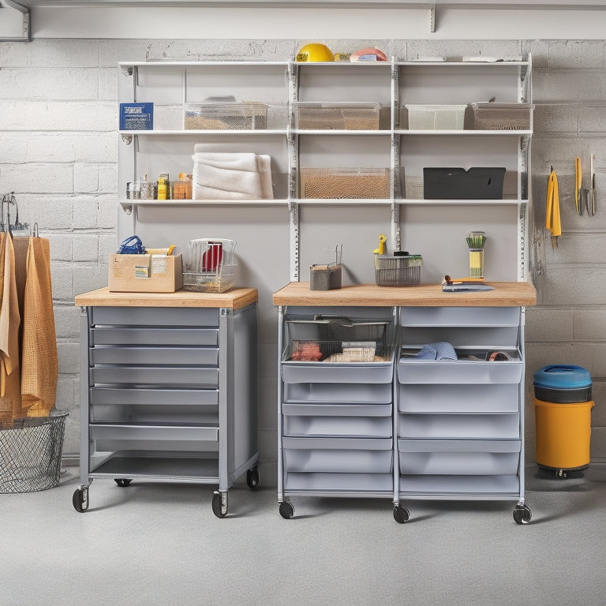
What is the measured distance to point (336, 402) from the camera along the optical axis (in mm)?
3562

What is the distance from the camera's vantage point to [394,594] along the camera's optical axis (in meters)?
2.79

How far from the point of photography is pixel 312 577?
2.93 m

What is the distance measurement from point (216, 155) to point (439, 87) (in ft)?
4.18

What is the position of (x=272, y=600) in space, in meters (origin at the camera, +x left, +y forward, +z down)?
(0.11, 2.75, 1.08)

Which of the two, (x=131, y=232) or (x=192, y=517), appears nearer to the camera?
(x=192, y=517)

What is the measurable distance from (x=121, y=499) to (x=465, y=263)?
87.4 inches

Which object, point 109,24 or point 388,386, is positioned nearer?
point 388,386

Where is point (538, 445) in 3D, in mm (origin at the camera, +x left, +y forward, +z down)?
(-1267, 4059, 766)

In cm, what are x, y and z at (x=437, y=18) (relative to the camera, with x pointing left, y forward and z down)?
(-74, 415, -157)

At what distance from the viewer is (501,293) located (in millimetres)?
3520

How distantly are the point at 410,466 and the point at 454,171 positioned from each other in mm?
1546

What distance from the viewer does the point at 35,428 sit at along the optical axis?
396 cm

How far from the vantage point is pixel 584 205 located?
416 centimetres

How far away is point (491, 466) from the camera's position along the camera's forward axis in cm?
353

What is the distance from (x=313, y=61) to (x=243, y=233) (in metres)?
1.01

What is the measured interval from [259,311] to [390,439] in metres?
1.16

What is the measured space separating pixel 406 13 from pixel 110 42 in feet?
5.43

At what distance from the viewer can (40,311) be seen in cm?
397

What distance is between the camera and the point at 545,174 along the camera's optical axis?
417cm
